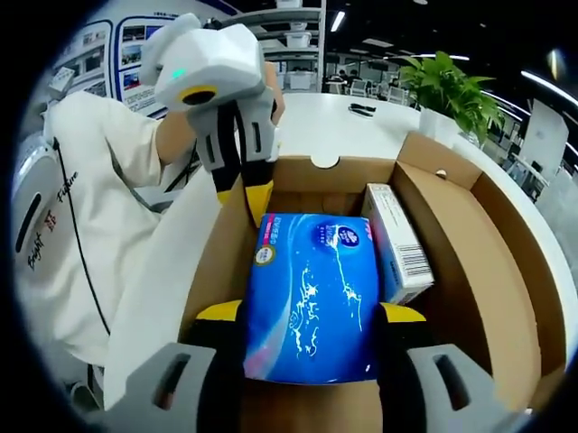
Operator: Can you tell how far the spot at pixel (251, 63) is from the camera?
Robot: The estimated depth of the spot at pixel (251, 63) from the camera is 86 mm.
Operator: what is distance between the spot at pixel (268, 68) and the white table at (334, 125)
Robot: Going straight from the spot at pixel (268, 68) to the white table at (334, 125) covers 482 mm.
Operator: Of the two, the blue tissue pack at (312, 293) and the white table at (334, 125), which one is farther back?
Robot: Of the blue tissue pack at (312, 293) and the white table at (334, 125), the one with the larger depth is the white table.
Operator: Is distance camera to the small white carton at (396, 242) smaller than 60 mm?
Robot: Nope
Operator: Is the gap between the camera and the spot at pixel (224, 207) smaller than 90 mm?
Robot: Nope
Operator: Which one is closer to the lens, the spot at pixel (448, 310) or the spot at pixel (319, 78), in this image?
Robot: In this photo, of the spot at pixel (448, 310) and the spot at pixel (319, 78), the one closer to the camera is the spot at pixel (448, 310).
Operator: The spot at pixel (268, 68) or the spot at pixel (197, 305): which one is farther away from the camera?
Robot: Of the spot at pixel (268, 68) and the spot at pixel (197, 305), the camera is farther from the spot at pixel (268, 68).
